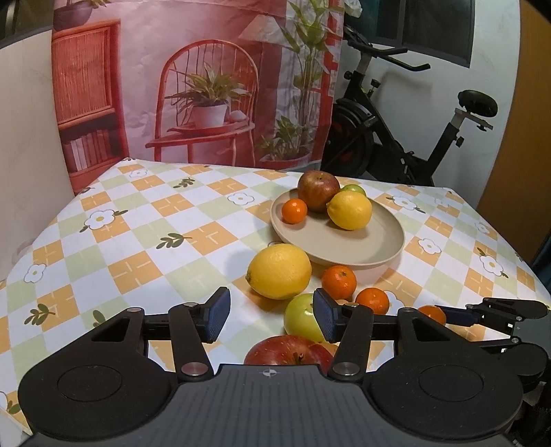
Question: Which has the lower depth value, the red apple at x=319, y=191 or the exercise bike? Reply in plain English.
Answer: Between the red apple at x=319, y=191 and the exercise bike, the one that comes first in depth is the red apple.

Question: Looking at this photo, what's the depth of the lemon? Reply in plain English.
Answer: Measured from the camera, the lemon is 24 centimeters away.

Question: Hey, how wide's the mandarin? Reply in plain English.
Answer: Measured across, the mandarin comes to 4 centimeters.

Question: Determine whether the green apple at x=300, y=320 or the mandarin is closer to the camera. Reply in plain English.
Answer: The nearer to the camera, of the green apple at x=300, y=320 and the mandarin, is the green apple.

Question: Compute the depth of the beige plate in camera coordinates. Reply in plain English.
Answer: Seen from the camera, the beige plate lies at a depth of 34 centimeters.

